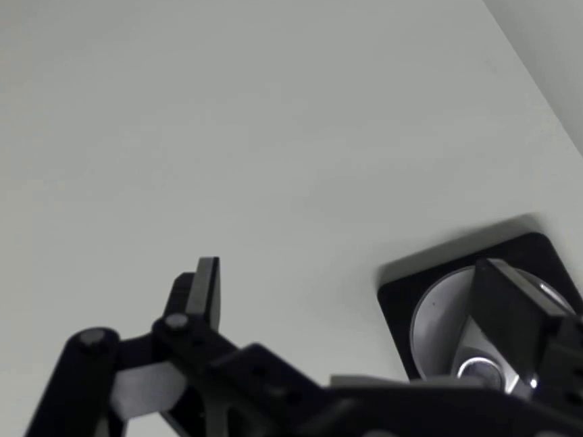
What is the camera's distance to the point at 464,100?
276 millimetres

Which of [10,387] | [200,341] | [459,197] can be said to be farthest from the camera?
[10,387]

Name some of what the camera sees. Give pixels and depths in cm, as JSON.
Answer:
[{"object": "recessed handle", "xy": [438, 325], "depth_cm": 24.3}, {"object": "grey cabinet door", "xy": [96, 144], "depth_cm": 35.1}]

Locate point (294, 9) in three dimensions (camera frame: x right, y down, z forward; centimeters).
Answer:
(0.1, -14.8, 33.0)

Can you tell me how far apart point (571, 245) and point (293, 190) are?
14.9 centimetres

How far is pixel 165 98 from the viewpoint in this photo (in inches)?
13.51

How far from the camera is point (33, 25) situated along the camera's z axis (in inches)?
16.27

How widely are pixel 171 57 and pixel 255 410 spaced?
32.6cm

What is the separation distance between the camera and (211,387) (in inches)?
3.72

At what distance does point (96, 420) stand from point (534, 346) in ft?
0.369

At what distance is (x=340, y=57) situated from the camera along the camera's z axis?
1.008 feet

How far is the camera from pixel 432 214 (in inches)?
10.45

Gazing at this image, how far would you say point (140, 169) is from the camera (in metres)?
0.331

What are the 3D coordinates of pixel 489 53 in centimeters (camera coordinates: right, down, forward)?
(11.4, -9.6, 27.9)

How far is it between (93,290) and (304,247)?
154 mm

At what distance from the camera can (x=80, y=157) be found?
1.157 ft

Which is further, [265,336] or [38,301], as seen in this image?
[38,301]

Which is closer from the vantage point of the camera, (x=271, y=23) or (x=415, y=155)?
(x=415, y=155)
